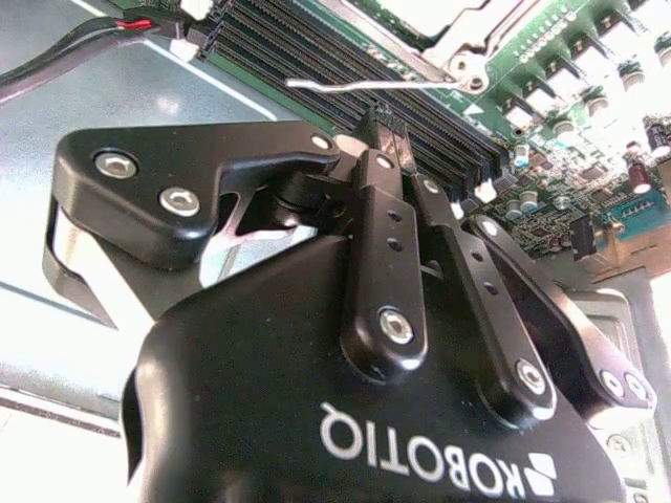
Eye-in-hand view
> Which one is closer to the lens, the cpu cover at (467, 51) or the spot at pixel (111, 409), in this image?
It's the spot at pixel (111, 409).
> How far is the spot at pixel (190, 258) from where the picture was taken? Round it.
I'd estimate 7 cm.
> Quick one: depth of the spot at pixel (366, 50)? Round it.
Depth: 17 cm.
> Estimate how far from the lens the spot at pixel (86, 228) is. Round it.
It's about 7 cm away.
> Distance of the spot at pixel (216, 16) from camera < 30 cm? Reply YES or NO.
YES
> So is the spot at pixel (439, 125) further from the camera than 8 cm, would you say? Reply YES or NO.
YES
